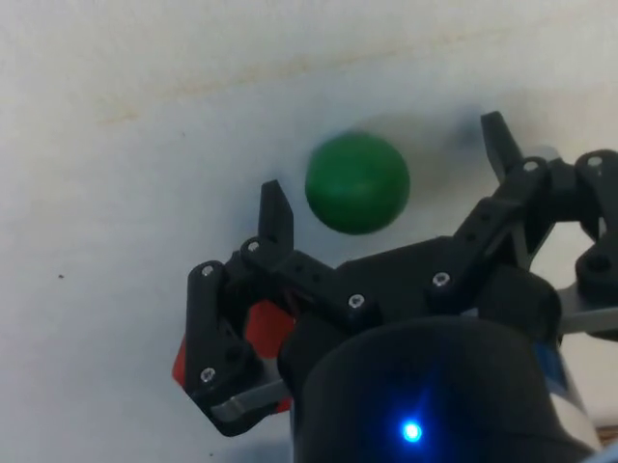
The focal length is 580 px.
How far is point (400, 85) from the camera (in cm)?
24.3
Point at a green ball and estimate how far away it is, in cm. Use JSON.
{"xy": [357, 183], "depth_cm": 22.7}
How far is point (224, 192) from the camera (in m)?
0.285
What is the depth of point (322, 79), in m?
0.245
